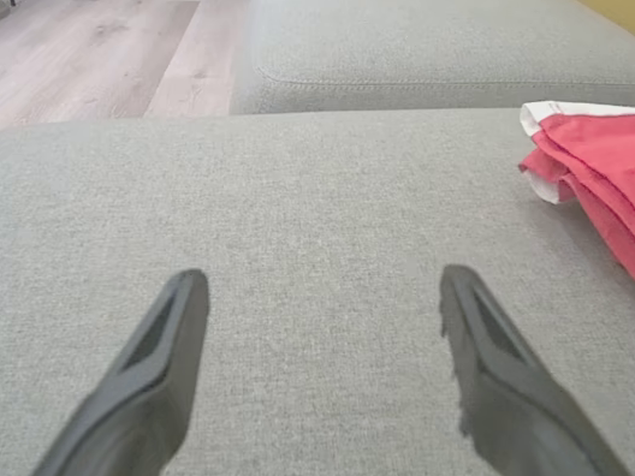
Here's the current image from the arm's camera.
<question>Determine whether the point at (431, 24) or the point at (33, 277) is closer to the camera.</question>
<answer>point at (33, 277)</answer>
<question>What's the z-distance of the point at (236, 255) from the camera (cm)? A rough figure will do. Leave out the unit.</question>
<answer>31</answer>
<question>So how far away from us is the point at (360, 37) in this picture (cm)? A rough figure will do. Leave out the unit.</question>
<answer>73</answer>
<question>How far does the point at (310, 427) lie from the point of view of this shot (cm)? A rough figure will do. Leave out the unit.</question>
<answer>23</answer>
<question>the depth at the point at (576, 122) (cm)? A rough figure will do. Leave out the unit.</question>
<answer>32</answer>
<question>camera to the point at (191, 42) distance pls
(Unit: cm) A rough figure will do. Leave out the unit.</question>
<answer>190</answer>
